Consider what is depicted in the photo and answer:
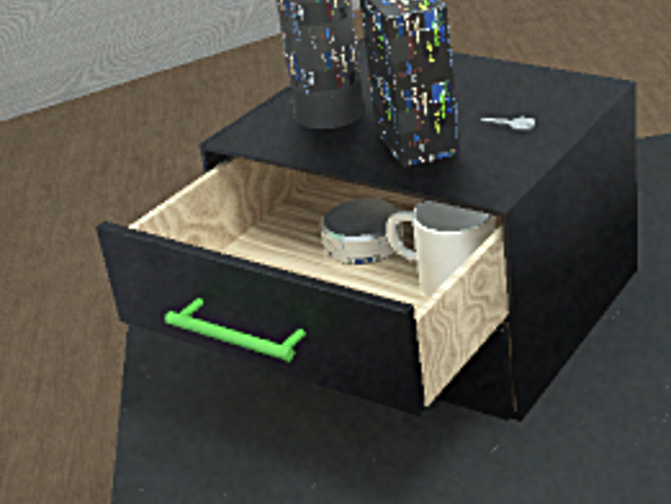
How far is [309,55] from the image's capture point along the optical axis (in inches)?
49.10

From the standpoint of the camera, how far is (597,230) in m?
1.289

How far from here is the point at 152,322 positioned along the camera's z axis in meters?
1.218

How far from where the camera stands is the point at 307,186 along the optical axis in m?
1.432

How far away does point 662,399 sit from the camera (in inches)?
48.06

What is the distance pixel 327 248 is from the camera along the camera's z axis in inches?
50.52

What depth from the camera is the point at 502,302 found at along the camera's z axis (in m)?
1.154

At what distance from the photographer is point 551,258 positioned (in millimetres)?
1203

